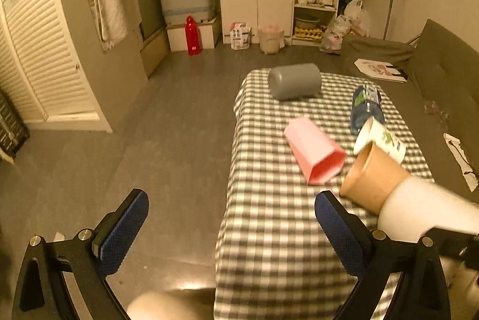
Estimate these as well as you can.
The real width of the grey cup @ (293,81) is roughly 7.4 centimetres.
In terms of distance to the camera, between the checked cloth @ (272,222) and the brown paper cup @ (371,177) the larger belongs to the checked cloth.
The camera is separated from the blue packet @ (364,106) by 30.6 centimetres.
